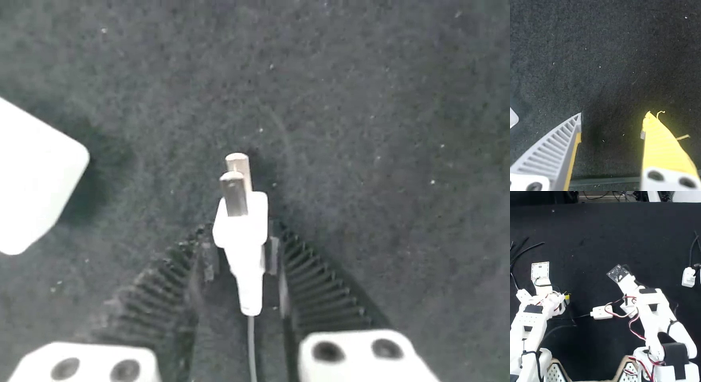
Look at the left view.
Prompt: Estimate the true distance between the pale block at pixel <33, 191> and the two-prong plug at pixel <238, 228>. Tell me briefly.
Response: 2.1 in

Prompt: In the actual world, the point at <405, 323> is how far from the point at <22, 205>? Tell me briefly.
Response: Estimated: 5.2 in.

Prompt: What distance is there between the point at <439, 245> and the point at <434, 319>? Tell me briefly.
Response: roughly 1.2 in

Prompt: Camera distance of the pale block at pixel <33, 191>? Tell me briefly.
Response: Roughly 3.6 in from the viewpoint.

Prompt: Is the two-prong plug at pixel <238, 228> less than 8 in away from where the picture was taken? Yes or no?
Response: Yes

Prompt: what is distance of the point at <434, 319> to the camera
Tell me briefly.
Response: The point at <434, 319> sits about 5.4 in away.

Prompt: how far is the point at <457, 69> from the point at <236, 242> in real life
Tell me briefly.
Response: approx 3.3 in

